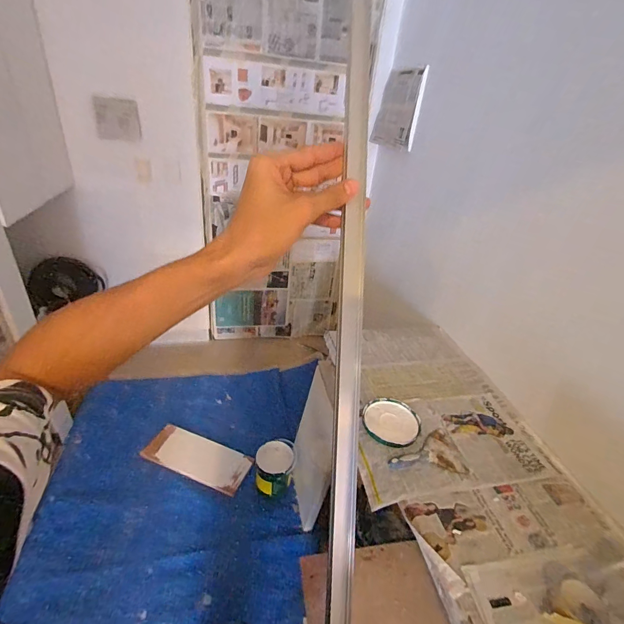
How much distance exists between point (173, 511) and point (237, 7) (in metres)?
2.54

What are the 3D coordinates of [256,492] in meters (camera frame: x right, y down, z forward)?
(-0.272, 0.879, 1.719)

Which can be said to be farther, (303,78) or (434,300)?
(303,78)

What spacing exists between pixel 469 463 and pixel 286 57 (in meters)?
2.18

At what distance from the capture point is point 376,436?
41.04 inches

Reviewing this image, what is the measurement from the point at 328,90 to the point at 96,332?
7.554 feet

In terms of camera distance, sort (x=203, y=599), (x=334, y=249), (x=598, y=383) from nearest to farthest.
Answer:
(x=598, y=383), (x=203, y=599), (x=334, y=249)

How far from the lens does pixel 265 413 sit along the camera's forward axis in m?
2.21

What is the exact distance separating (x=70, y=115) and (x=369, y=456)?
241.4 centimetres

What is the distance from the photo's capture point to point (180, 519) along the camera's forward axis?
1.65m

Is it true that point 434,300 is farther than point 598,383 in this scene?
Yes

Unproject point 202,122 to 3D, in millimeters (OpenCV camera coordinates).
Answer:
(-649, -1121, 2089)

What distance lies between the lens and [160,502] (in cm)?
170.8

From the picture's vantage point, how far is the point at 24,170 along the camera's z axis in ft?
5.36

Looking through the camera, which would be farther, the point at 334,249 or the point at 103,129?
the point at 334,249

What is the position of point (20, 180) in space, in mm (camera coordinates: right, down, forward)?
(-1344, -605, 1629)

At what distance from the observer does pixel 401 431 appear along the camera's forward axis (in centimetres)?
105.9

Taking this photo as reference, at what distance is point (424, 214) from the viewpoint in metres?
1.85

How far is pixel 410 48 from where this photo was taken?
195.8 centimetres

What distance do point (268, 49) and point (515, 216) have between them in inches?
62.00

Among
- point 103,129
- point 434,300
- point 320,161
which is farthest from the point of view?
point 103,129

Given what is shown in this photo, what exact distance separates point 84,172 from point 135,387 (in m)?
1.36

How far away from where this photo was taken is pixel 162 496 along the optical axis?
173.3 cm
